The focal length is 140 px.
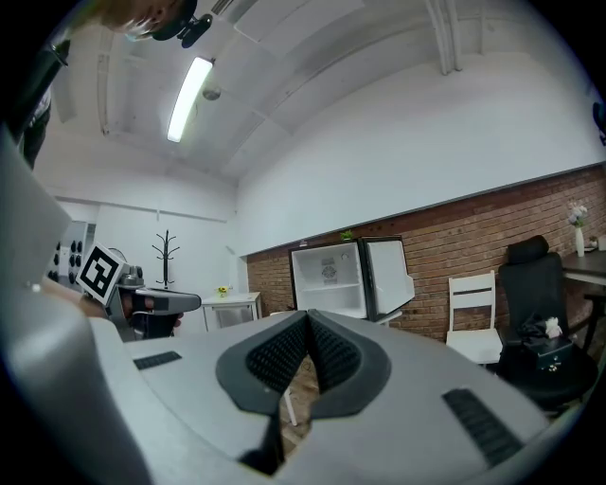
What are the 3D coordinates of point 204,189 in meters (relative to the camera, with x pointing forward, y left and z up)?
(2.394, 1.998, 1.003)

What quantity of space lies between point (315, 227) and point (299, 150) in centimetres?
115.9

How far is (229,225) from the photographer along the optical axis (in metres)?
2.698

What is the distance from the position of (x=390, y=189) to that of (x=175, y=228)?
3.014 meters

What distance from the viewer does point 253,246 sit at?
7.460 ft

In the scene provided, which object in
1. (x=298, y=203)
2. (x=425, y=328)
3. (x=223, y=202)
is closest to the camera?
(x=425, y=328)

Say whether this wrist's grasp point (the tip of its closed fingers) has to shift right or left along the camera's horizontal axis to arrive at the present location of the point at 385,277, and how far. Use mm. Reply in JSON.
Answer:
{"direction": "right", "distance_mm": 465}

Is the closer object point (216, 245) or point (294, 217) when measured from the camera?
point (294, 217)

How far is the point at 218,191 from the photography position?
2.621 meters

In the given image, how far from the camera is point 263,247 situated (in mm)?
2084

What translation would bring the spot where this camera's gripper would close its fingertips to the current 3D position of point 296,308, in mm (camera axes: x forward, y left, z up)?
(671, 42, -336)

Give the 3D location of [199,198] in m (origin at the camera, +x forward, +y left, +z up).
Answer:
(2.308, 2.021, 0.807)

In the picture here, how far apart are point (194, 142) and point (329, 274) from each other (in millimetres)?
2879

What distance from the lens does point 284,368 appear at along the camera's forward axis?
0.074 m

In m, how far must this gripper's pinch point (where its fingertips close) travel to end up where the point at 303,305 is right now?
0.787

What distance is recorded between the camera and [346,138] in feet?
4.393

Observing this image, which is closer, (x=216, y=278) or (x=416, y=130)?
(x=416, y=130)

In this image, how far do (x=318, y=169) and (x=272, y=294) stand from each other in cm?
185.6

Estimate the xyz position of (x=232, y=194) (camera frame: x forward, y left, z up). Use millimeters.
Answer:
(2862, 1598, 1011)

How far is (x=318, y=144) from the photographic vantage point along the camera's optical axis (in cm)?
157.4

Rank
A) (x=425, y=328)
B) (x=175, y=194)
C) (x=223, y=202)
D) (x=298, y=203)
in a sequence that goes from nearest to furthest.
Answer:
(x=425, y=328) → (x=298, y=203) → (x=175, y=194) → (x=223, y=202)

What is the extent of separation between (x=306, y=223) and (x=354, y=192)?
61.2 centimetres

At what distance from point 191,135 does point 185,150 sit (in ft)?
1.261

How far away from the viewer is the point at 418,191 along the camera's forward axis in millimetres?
912

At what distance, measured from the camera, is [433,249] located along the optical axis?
91.0cm

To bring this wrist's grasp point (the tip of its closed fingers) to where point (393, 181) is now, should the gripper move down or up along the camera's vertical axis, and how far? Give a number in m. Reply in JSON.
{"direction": "up", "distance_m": 0.548}

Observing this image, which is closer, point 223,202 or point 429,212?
point 429,212
